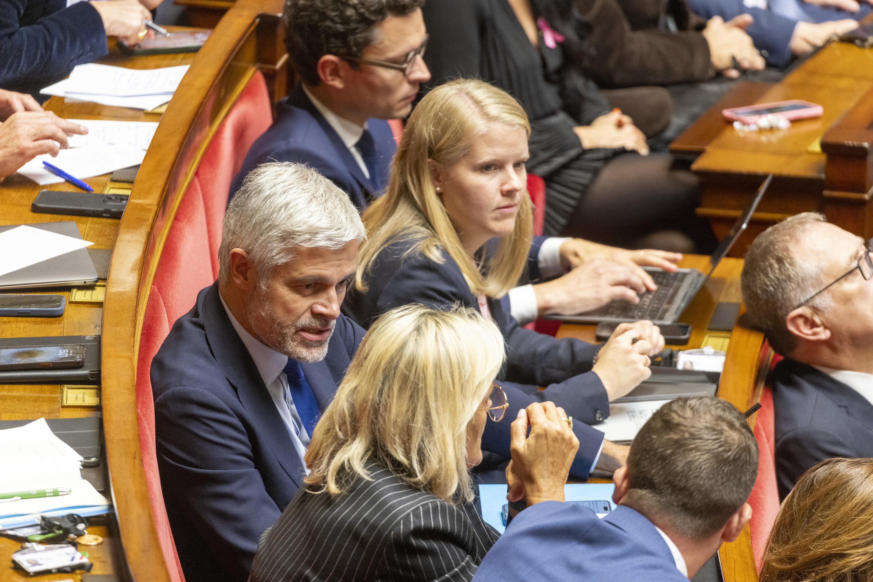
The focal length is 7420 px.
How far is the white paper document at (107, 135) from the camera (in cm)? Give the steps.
Edges: (69, 137), (151, 140)
Actual size across the line of sight ~ 11.1 cm
Apparent size = sqrt((151 - 69)**2 + (140 - 137)**2) = 82 px
Depth = focal length * actual size / apparent size = 7420 * 11.1 / 82 = 1004.4 cm
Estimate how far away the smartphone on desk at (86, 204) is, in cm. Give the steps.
Edges: (34, 200), (125, 206)
Actual size across the line of sight ~ 12.1 cm
Apparent size = sqrt((125 - 34)**2 + (206 - 200)**2) = 91 px
Depth = focal length * actual size / apparent size = 7420 * 12.1 / 91 = 986.6 cm
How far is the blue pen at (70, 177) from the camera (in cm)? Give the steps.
Edges: (42, 162), (93, 189)
Actual size across the line of sight ~ 7.7 cm
Apparent size = sqrt((93 - 42)**2 + (189 - 162)**2) = 58 px
Depth = focal length * actual size / apparent size = 7420 * 7.7 / 58 = 985.1 cm
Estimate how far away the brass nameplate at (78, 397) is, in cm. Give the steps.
Edges: (61, 395), (100, 396)
Actual size across the line of sight ~ 4.9 cm
Apparent size = sqrt((100 - 61)**2 + (396 - 395)**2) = 39 px
Depth = focal length * actual size / apparent size = 7420 * 4.9 / 39 = 932.3 cm
